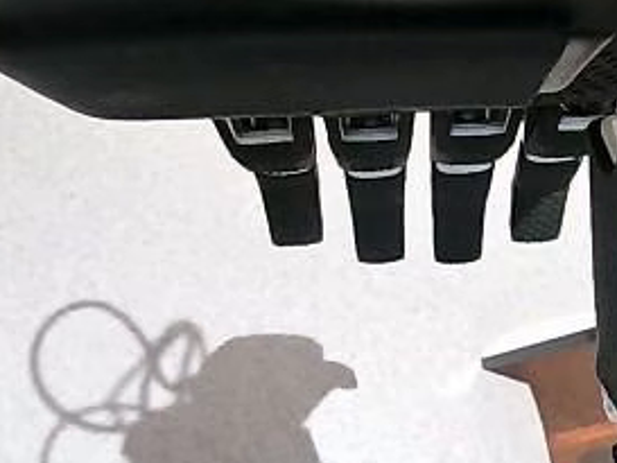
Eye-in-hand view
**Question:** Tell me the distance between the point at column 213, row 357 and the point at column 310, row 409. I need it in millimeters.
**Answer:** 84

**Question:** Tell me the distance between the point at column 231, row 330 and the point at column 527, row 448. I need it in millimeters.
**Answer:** 251

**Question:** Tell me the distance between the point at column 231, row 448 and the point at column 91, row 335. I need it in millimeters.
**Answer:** 134

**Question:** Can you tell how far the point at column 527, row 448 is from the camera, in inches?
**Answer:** 21.6

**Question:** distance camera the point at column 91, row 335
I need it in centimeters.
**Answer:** 56.8

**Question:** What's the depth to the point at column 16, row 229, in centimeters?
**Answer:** 59.8

